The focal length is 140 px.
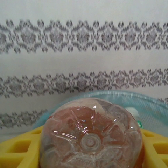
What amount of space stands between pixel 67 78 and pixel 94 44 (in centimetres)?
11.8

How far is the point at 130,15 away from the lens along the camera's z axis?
30.7 centimetres

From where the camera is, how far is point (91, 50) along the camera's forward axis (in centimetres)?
34.8

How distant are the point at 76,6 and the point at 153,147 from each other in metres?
0.293

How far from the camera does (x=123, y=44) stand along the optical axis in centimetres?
34.9

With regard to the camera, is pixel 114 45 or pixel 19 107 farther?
pixel 19 107

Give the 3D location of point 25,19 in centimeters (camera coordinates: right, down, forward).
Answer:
(-11.8, -13.1, 28.4)

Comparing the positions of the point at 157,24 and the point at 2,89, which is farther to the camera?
the point at 2,89

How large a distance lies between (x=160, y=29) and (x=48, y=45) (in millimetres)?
279

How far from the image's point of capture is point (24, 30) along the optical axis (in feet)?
0.971

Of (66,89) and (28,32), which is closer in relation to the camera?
(28,32)

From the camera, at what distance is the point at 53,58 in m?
0.346

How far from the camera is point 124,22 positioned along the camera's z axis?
1.037ft

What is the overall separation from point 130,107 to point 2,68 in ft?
1.006

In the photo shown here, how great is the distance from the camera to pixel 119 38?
13.31 inches

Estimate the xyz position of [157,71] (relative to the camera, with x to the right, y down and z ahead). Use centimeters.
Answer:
(23.4, -4.0, 42.0)

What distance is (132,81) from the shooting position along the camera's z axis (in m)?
0.429
